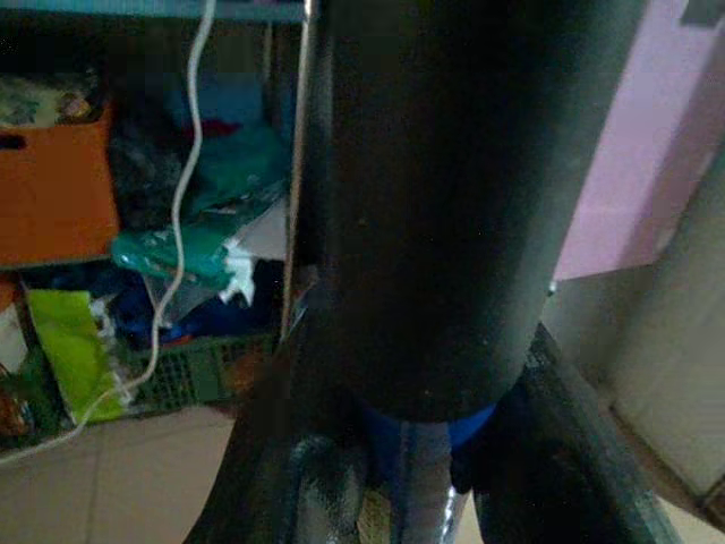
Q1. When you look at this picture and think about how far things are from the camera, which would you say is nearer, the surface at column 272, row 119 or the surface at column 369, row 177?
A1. the surface at column 369, row 177

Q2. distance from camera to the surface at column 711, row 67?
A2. 63.1 cm

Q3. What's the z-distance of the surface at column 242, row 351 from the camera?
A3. 94.1 cm

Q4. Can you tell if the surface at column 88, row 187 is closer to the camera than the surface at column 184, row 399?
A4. yes

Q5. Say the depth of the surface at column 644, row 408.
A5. 103.1 cm

